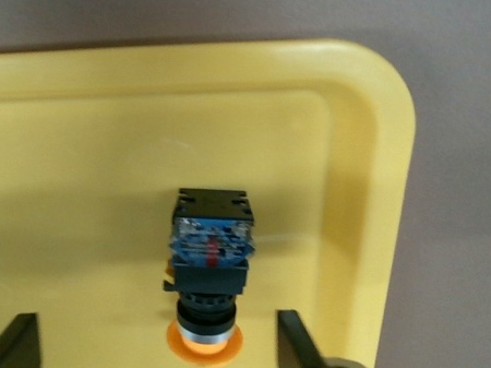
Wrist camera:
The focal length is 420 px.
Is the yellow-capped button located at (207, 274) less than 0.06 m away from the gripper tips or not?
Yes.
